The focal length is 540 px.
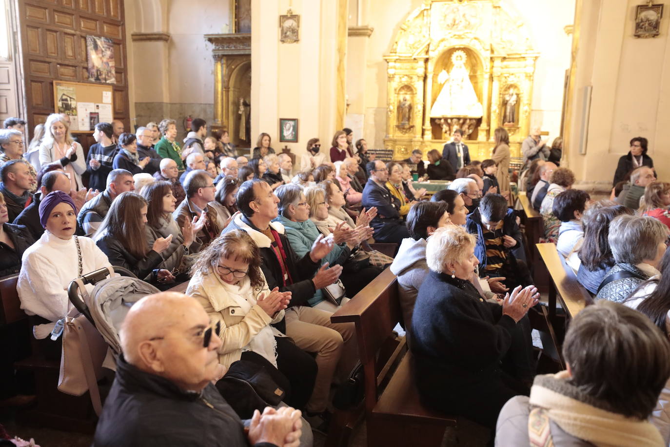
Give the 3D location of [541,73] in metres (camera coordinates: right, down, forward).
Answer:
(5.48, -3.96, 14.20)

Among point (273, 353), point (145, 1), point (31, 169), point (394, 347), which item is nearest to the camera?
point (273, 353)

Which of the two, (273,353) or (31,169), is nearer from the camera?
(273,353)

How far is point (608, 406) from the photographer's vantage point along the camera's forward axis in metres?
1.34

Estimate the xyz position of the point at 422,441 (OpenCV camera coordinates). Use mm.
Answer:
(413, 1031, 2529)

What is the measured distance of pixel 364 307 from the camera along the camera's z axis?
8.98ft

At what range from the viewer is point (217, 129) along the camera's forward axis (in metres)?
13.2

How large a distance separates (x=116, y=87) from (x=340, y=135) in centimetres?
539

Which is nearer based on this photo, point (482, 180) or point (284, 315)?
point (284, 315)

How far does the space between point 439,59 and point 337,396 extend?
13531 millimetres

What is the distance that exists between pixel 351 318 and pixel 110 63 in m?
10.3

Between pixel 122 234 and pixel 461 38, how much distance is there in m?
13.0

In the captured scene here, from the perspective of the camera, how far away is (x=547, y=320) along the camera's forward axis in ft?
12.9

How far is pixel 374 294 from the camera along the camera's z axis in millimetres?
2990

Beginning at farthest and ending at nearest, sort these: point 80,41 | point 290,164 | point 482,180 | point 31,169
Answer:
1. point 80,41
2. point 290,164
3. point 482,180
4. point 31,169

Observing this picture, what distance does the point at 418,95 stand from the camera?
586 inches

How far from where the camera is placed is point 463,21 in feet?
47.2

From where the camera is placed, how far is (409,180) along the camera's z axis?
801cm

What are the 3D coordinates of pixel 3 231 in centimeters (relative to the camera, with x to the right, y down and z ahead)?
(-219, 5, 354)

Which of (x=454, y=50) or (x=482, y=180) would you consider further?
(x=454, y=50)

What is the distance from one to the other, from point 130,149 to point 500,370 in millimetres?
5346

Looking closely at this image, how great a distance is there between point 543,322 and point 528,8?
12.6 metres

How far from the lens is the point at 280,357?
2.90 meters
